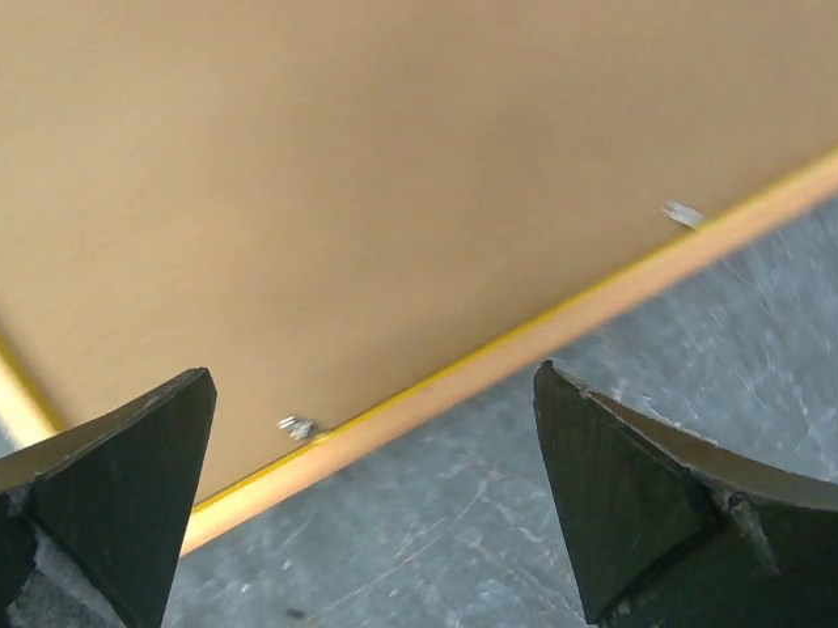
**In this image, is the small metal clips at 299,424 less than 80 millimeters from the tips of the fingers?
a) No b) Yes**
a) No

